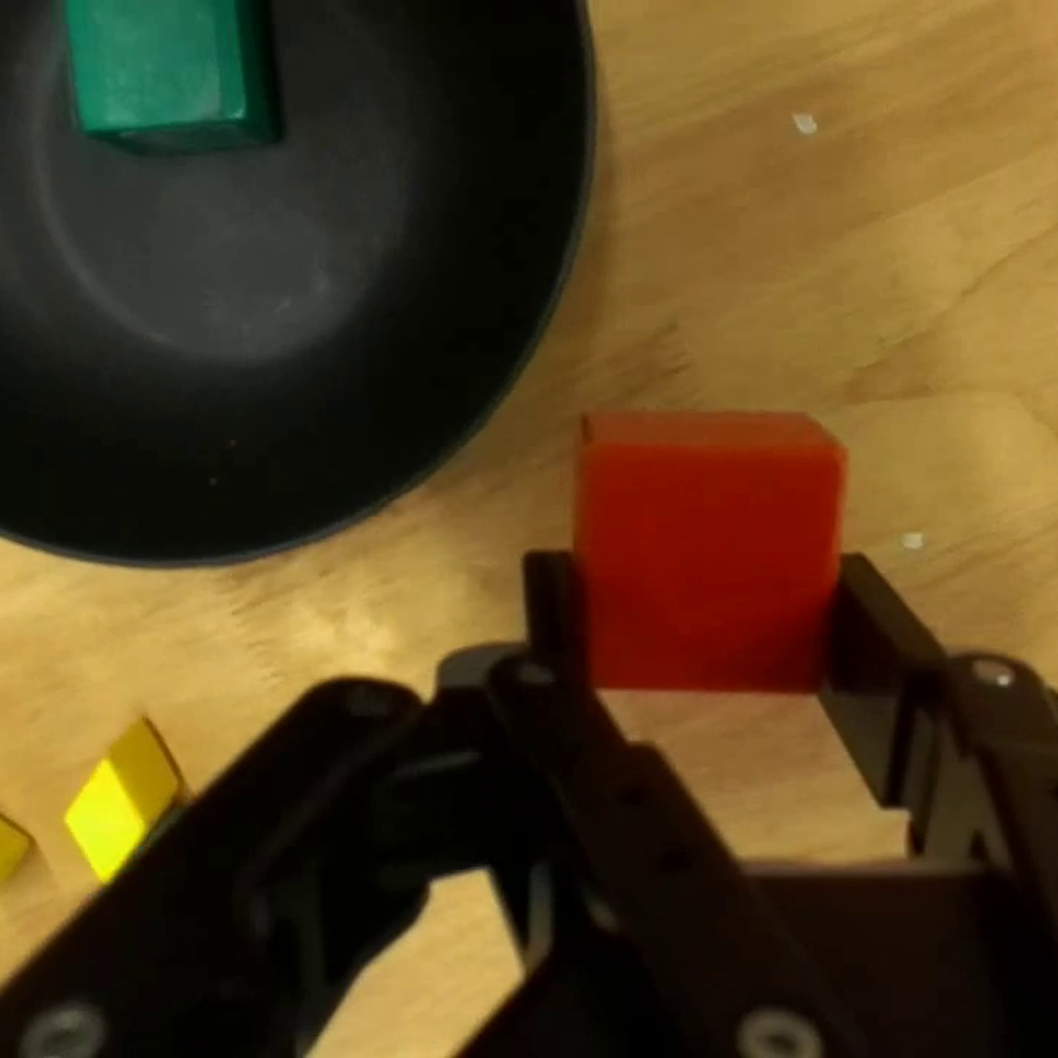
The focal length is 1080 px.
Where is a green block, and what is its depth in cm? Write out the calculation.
Position in the image: (163, 65)
Endpoints: (72, 75), (274, 75)
Size in pixels = 274 - 72 = 202 px
Actual size ≈ 4.2 cm
Distance = focal length * actual size / size in pixels = 1080 * 4.2 / 202 = 22.5 cm
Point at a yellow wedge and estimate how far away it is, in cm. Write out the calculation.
Position in the image: (124, 797)
Endpoints: (78, 847), (166, 749)
Size in pixels = sqrt((166 - 78)^2 + (847 - 749)^2) = 132 px
Actual size ≈ 3.2 cm
Distance = focal length * actual size / size in pixels = 1080 * 3.2 / 132 = 26.2 cm
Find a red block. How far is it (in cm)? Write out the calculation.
Position in the image: (709, 550)
Endpoints: (573, 548), (839, 554)
Size in pixels = sqrt((839 - 573)^2 + (554 - 548)^2) = 266 px
Actual size ≈ 3.7 cm
Distance = focal length * actual size / size in pixels = 1080 * 3.7 / 266 = 15.0 cm
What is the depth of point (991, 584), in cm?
28.0
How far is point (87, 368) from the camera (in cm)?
25.9
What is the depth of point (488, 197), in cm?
24.2
